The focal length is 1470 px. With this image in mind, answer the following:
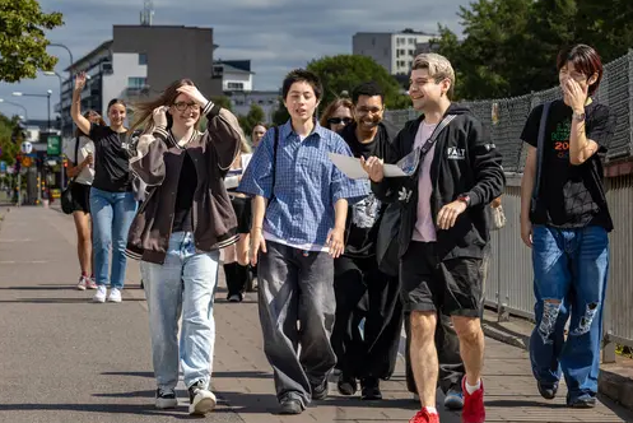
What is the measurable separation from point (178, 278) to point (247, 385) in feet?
3.95

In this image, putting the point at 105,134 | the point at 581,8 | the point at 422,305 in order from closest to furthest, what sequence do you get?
the point at 422,305, the point at 105,134, the point at 581,8

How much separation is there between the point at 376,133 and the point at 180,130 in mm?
1252

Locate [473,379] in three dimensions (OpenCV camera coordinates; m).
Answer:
(0.79, 0.84, 7.43)

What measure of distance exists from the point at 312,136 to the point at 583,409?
212 cm

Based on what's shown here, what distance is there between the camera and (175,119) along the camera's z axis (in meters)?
8.29

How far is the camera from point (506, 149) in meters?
13.6

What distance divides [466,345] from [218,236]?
157cm

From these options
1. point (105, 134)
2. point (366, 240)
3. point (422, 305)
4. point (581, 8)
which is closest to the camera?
point (422, 305)

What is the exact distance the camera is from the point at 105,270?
48.4ft

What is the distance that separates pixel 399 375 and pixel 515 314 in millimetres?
3043

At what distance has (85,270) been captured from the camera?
16.4 metres

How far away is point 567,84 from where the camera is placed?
7777 millimetres

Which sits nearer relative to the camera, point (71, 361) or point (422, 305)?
point (422, 305)

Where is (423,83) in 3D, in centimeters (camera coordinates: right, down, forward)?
(53, -64, 734)

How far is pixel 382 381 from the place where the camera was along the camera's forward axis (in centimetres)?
930

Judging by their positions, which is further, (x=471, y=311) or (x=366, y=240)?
(x=366, y=240)

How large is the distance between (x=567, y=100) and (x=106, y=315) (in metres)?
6.65

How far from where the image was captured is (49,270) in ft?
66.3

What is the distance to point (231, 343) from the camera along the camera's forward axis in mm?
11291

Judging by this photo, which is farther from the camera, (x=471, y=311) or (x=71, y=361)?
(x=71, y=361)

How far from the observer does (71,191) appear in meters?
15.8

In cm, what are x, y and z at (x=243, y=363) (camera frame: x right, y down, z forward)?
(-50, 105, 1015)
